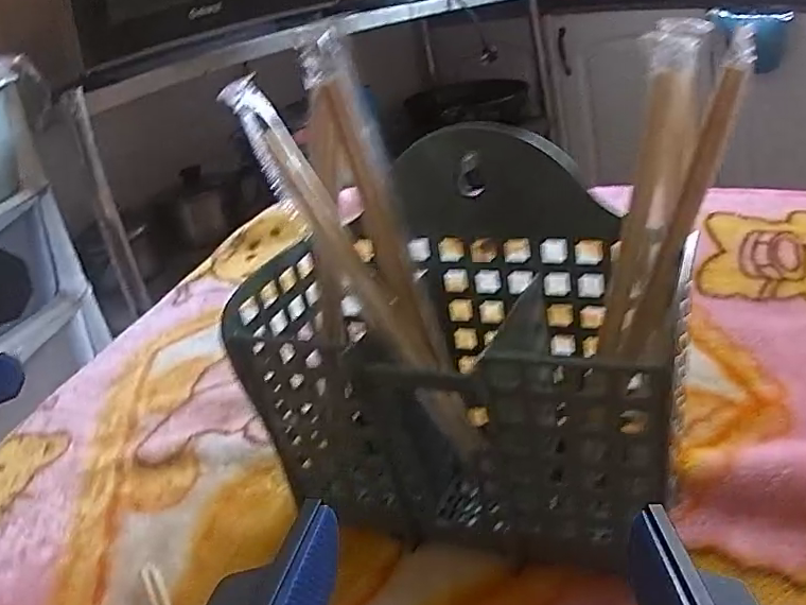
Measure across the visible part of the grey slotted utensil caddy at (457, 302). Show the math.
Actual size ≈ 17.5 cm
Edge pixels: (432, 539), (477, 124)
Size in the image = √((477 - 432)² + (539 - 124)²) = 417 px
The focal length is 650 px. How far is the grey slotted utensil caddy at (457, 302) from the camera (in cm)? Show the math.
Distance = focal length × actual size / size in the image = 650 × 17.5 / 417 = 27.3 cm
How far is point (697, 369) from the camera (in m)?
0.358
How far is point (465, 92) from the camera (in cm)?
153.8
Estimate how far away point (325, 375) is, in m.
0.243
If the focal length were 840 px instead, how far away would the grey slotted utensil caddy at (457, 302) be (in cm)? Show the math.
Distance = focal length × actual size / size in the image = 840 × 17.5 / 417 = 35.3 cm
